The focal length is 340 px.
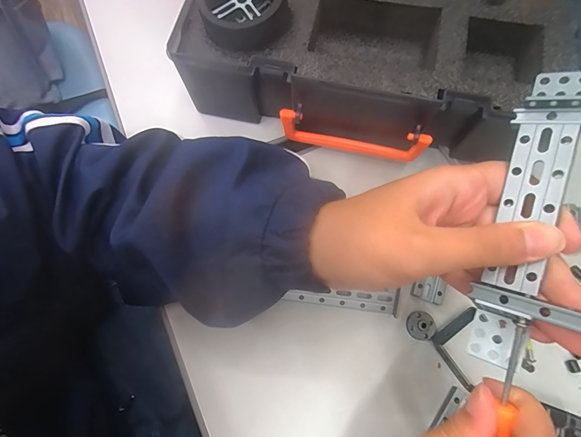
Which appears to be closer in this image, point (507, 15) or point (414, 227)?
point (414, 227)

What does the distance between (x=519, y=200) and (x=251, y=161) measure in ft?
0.47

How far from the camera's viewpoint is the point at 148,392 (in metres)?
0.38

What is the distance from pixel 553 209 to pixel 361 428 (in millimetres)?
191

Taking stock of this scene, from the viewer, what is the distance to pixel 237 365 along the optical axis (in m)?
0.26

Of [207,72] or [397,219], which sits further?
[207,72]

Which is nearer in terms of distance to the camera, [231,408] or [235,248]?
[235,248]

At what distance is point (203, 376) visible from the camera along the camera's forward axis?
0.824ft

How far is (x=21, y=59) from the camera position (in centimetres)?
52.8

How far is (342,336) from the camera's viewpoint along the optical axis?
26.3 cm

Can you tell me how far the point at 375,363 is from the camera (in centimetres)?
25.9

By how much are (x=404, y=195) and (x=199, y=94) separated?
0.678ft

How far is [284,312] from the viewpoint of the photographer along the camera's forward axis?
0.27m

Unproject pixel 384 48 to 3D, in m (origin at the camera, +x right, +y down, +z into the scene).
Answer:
(0.080, -0.146, 0.293)

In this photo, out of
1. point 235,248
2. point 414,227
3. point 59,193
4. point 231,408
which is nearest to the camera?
point 414,227

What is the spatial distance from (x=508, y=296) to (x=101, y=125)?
301 millimetres

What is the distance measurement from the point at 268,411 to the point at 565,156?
0.788ft

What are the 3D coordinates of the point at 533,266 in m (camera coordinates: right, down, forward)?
(0.110, 0.022, 0.154)

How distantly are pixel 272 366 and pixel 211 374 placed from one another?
45 mm

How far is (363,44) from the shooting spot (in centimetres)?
29.5

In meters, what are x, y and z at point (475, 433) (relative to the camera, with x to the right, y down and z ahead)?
(0.084, 0.097, 0.154)

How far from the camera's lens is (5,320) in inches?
8.46

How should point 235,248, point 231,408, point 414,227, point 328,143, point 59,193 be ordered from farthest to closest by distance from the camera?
point 328,143, point 231,408, point 59,193, point 235,248, point 414,227
